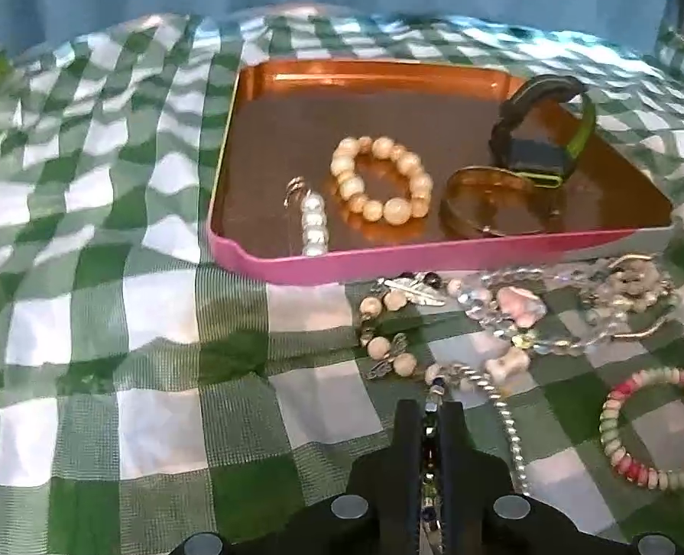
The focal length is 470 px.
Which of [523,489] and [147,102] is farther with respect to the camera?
[147,102]

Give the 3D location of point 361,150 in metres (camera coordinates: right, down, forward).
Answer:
(0.010, -0.076, 0.273)

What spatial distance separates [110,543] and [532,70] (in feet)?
1.696

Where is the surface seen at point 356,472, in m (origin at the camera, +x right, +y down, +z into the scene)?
(0.002, 0.040, 0.091)

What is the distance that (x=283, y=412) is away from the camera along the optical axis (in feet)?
0.493

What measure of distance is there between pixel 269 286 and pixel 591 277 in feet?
0.463

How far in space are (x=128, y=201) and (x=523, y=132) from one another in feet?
0.907

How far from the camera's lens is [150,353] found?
164 mm

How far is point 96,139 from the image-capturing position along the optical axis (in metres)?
0.276

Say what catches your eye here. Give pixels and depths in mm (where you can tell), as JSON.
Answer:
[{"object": "cream bead bracelet", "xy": [383, 179]}, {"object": "green checked cloth", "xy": [43, 308], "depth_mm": 175}, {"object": "gold bangle", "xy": [494, 209]}, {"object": "dark watch", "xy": [539, 133]}, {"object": "pink-rimmed copper tray", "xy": [425, 262], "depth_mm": 193}, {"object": "silver bead chain", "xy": [513, 438]}]

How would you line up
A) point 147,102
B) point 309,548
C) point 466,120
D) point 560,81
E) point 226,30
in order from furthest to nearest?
point 226,30
point 466,120
point 147,102
point 560,81
point 309,548

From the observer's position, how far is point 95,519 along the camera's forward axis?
118mm

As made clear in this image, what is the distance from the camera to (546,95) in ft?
0.758

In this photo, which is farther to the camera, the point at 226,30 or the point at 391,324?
the point at 226,30

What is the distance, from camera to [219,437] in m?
0.142

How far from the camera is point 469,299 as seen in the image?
0.183m

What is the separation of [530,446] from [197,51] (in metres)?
0.470

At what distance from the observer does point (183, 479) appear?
0.131 metres
